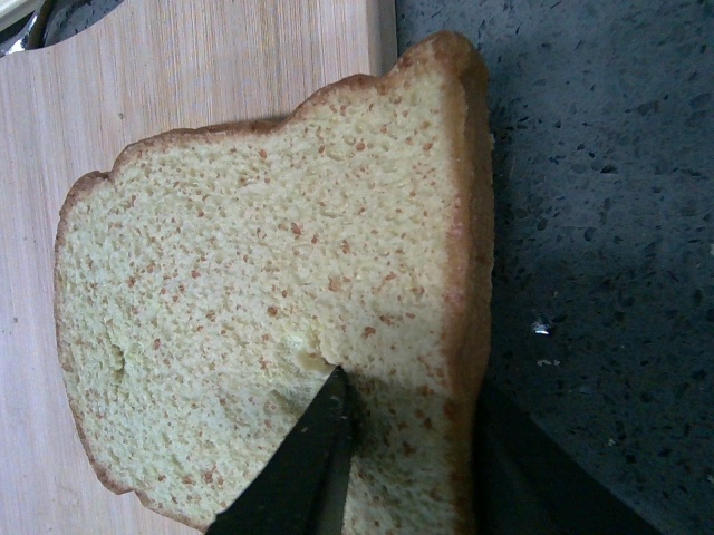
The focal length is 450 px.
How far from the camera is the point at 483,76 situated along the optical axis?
0.279 ft

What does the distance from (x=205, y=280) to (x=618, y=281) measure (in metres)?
0.096

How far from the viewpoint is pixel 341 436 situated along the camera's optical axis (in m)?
0.076

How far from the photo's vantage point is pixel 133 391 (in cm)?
12.9

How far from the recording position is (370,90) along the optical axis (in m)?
0.085

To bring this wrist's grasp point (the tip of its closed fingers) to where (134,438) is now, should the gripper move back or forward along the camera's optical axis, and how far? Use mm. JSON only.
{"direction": "forward", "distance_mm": 30}

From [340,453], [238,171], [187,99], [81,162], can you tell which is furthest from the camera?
[81,162]

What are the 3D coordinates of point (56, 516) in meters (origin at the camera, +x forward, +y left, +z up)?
(0.196, 0.134, -0.108)

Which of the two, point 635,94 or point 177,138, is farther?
point 177,138

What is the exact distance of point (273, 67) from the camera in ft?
0.385

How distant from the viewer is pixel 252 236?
0.103 m

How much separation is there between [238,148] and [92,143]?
89mm

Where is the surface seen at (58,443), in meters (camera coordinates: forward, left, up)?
(0.188, 0.128, -0.073)

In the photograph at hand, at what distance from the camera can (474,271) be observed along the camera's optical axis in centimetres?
8.1

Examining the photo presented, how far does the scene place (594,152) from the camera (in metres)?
0.096

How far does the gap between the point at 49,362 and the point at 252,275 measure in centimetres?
13.8

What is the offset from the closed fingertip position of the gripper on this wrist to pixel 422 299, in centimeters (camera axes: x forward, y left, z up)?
(-1.7, -0.4, 1.8)

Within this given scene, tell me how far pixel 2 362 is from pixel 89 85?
138 mm

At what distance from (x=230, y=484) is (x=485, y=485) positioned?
68 mm

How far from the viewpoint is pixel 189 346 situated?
4.57 inches

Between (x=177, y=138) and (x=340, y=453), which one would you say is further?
(x=177, y=138)

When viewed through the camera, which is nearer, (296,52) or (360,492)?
(360,492)

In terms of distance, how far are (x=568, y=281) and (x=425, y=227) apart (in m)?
0.041

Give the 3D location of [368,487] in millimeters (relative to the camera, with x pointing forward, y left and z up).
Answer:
(92, -2, -45)

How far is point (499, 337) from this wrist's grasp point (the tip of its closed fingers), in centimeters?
2.9

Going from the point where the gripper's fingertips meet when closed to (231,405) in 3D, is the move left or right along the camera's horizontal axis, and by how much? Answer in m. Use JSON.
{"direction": "left", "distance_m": 0.039}

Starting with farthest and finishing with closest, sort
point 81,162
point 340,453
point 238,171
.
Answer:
point 81,162 > point 238,171 > point 340,453
